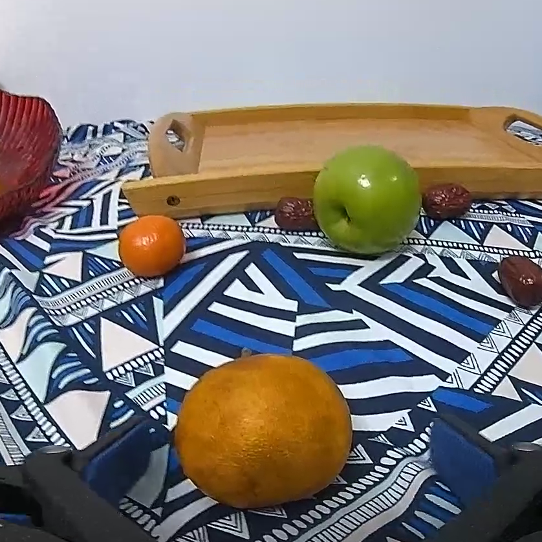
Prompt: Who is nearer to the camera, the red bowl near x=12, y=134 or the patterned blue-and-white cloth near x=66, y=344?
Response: Closer: the patterned blue-and-white cloth

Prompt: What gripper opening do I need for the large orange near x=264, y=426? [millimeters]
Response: Approximately 47 mm.

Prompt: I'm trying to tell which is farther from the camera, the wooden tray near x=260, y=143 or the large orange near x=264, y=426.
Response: The wooden tray is the farther one.

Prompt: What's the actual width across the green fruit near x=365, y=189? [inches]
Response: About 2.2 in across.

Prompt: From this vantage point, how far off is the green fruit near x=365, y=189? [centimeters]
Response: Around 22.6 cm.

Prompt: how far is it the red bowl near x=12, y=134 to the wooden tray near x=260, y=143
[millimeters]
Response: 237 mm

